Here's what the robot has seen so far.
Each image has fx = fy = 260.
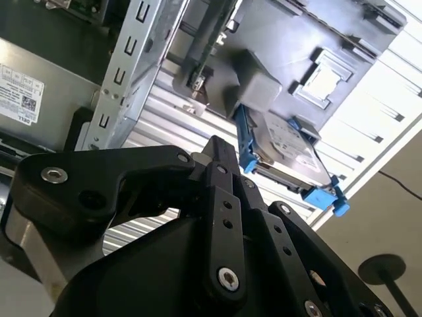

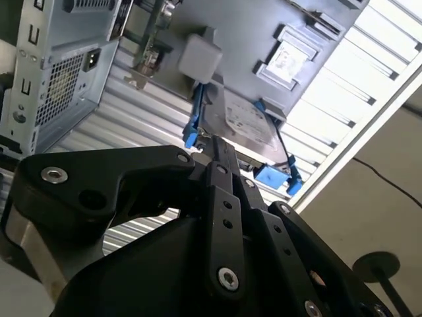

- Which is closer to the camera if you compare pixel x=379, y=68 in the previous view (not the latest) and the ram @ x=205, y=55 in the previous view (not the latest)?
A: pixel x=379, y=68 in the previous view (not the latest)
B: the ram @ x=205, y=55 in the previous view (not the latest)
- B
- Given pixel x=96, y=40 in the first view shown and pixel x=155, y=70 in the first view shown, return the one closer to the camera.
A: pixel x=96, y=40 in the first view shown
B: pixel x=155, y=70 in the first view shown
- A
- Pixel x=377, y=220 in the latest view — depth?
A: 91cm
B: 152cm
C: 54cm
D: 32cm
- B
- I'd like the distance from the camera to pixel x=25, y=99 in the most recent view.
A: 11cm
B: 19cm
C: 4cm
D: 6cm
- B
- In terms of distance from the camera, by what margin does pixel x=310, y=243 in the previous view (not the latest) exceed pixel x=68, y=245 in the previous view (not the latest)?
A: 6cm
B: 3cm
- B
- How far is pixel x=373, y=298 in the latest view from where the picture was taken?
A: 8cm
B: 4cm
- A
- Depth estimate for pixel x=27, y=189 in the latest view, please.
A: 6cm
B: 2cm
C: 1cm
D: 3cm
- A
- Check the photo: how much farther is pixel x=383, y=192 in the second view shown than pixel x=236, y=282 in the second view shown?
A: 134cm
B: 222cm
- A
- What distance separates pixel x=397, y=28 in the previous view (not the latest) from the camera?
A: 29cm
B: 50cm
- A
